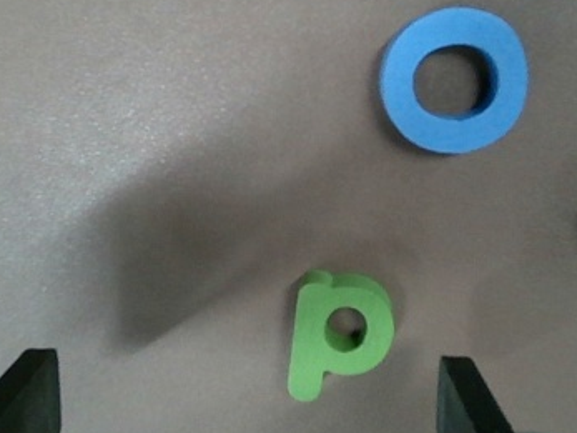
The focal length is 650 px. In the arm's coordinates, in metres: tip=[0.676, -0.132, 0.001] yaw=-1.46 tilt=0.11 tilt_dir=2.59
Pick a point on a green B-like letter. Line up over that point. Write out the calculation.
Green B-like letter: pixel (323, 350)
Going straight down, the gripper lands at: (252, 373)
Offset right in the picture ≈ 0.019 m
Offset up in the picture ≈ 0.011 m
Picture right, in the arm's axes = (cos(yaw), sin(yaw)) = (cos(-1.46), sin(-1.46)) = (0.111, -0.994)
Picture up, in the arm's axes = (-sin(yaw), cos(yaw)) = (0.994, 0.111)
Move = offset right · picture right + offset up · picture up = 0.019 · (0.111, -0.994) + 0.011 · (0.994, 0.111) = (0.013, -0.018) m
New position = tip + move = (0.676, -0.132) + (0.013, -0.018) = (0.689, -0.150) m
Length of the move = √(0.013² + (-0.018)²) = 0.022 m
Lined up already (within 0.02 m)? 0.022 ≥ 0.02, so no
